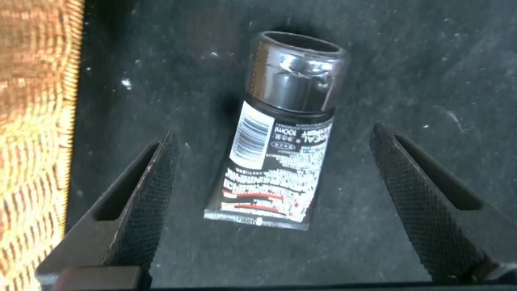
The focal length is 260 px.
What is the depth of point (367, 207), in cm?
18.5
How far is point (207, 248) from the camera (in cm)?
20.0
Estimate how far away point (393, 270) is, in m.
0.205
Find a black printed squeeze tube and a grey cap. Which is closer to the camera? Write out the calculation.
Black printed squeeze tube: at (266, 184), depth ≈ 15.7 cm
Grey cap: at (299, 64), depth ≈ 11.0 cm
Compare the depths: 11.0 < 15.7
Closer to the camera: grey cap
